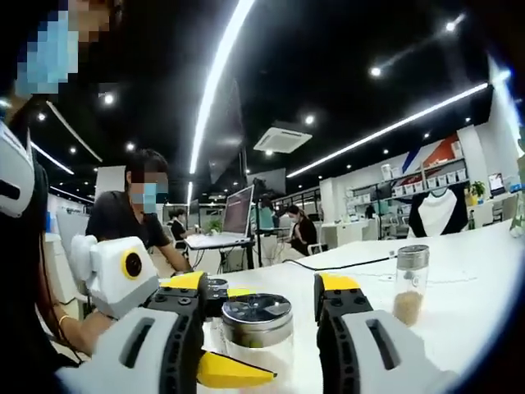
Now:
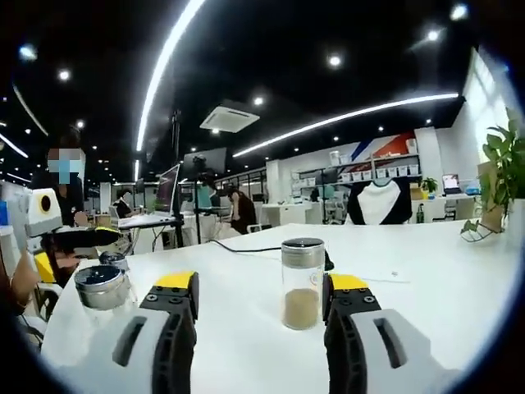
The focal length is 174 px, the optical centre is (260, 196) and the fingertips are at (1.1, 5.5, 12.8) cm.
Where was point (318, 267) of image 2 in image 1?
[426, 267]
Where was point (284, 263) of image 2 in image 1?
[399, 267]
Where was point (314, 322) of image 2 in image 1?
[414, 320]
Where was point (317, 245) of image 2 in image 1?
[424, 250]
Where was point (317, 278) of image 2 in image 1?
[418, 280]
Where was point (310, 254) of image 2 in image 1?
[420, 257]
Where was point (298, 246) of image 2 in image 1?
[410, 251]
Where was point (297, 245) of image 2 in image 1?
[409, 251]
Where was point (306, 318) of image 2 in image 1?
[409, 316]
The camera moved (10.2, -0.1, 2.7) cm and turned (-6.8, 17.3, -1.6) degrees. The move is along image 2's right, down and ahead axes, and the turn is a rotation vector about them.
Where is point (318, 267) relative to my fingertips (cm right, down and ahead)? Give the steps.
Same point in image 1: (426, 267)
Lens distortion: too large to triangulate
Estimated depth ≈ 18.1 cm
Right of the camera ≈ 6.8 cm
Down from the camera ≈ 8.1 cm
From the fingertips = (right, down, depth) - fingertips = (6.8, 8.1, 18.1) - (1.1, 5.5, 12.8) = (5.7, 2.6, 5.3) cm
Is that point where the fingertips would close? no
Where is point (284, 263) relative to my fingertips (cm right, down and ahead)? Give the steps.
Same point in image 1: (399, 267)
Lens distortion: too large to triangulate
Estimated depth ≈ 19.6 cm
Right of the camera ≈ 2.9 cm
Down from the camera ≈ 7.9 cm
From the fingertips = (right, down, depth) - fingertips = (2.9, 7.9, 19.6) - (1.1, 5.5, 12.8) = (1.8, 2.4, 6.8) cm
Is that point where the fingertips would close? no
